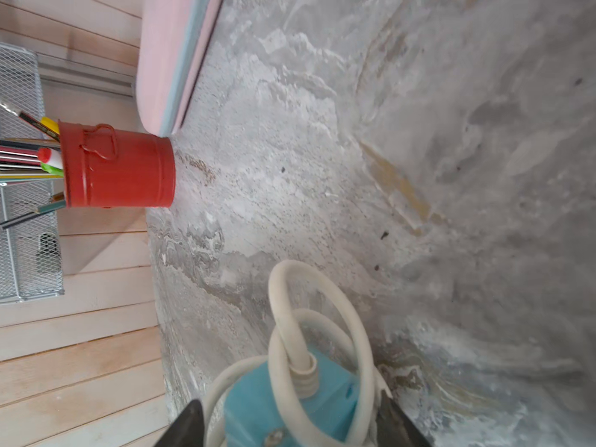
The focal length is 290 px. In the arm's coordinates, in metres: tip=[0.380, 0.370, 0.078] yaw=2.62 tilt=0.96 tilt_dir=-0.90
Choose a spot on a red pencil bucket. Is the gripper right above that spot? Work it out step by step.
Red pencil bucket: at (119, 164)
Where the gripper would land: (316, 404)
Gap right in the image ~ -0.330 m
Gap up in the image ~ 0.105 m
Image right, in the arm's axes = (cos(yaw), sin(yaw)) = (cos(2.62), sin(2.62)) = (-0.867, 0.498)
Image up, in the arm's axes = (-sin(yaw), cos(yaw)) = (-0.498, -0.867)
Move = gap right * image right + gap up * image up = -0.330 * (-0.867, 0.498) + 0.105 * (-0.498, -0.867) = (0.234, -0.255) m
New position = tip + move = (0.380, 0.370) + (0.234, -0.255) = (0.614, 0.115) m
Length of the move = sqrt(0.234**2 + (-0.255)**2) = 0.346 m
Lined up (within 0.02 m)? 0.346 >= 0.02, so no
